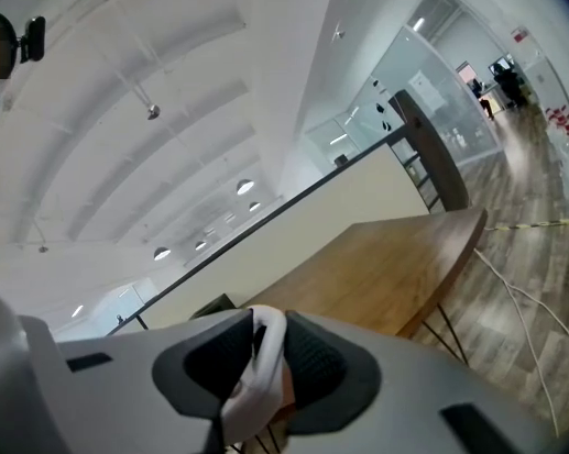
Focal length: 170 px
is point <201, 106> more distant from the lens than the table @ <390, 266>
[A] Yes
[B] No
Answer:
[A]
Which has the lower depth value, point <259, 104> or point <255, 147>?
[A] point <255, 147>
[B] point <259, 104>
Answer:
[B]
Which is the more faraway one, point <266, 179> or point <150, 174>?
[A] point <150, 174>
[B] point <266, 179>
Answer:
[B]
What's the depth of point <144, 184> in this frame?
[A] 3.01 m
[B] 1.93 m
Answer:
[A]
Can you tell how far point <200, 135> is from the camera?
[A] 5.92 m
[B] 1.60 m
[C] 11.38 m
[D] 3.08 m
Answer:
[D]
